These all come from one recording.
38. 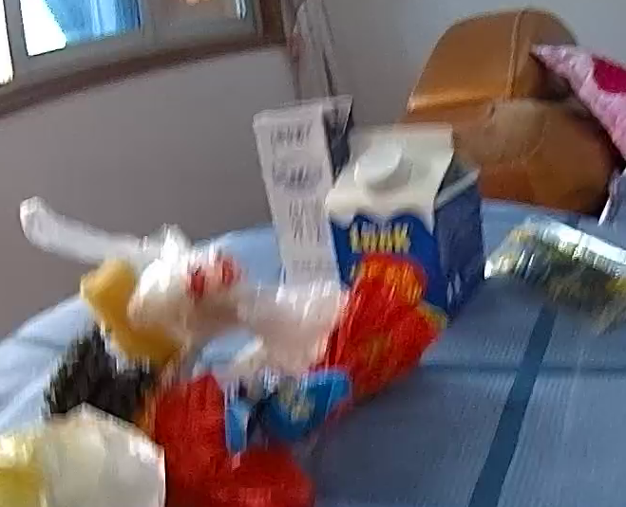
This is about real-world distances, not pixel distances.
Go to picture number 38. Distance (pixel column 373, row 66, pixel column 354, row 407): 259.7cm
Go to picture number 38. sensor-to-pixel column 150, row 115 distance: 190.4cm
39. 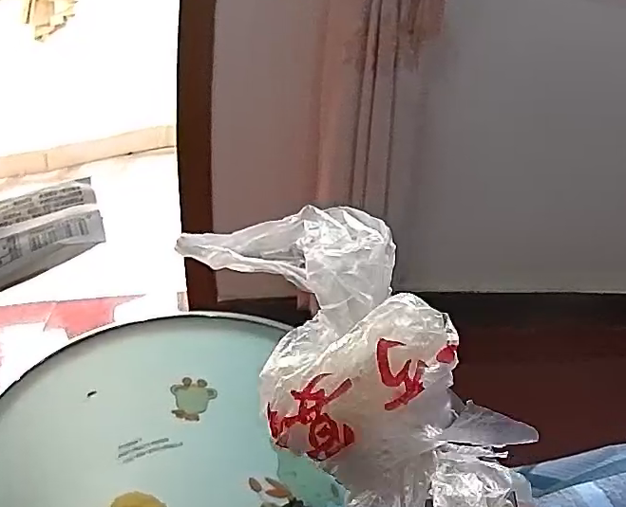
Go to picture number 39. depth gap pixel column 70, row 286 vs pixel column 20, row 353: 29.2cm
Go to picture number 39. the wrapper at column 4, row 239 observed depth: 18.9cm
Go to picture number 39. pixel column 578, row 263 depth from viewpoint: 134.3cm
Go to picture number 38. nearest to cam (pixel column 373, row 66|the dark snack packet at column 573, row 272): The dark snack packet at column 573, row 272
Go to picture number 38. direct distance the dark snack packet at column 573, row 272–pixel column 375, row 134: 14.7cm
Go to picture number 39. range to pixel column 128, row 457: 34.6cm
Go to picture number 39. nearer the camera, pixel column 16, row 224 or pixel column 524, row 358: Pixel column 16, row 224
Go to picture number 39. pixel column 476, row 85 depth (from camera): 113.4cm
